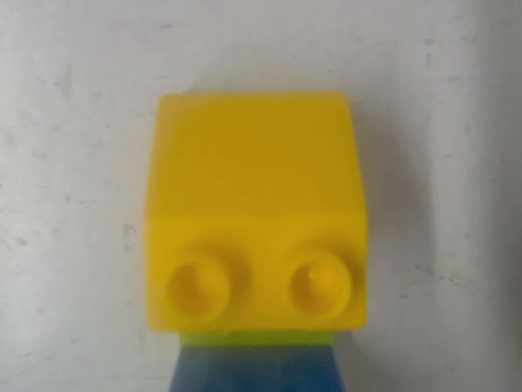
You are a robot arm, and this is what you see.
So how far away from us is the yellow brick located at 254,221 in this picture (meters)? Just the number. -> 0.078
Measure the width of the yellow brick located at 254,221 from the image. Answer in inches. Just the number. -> 1.4
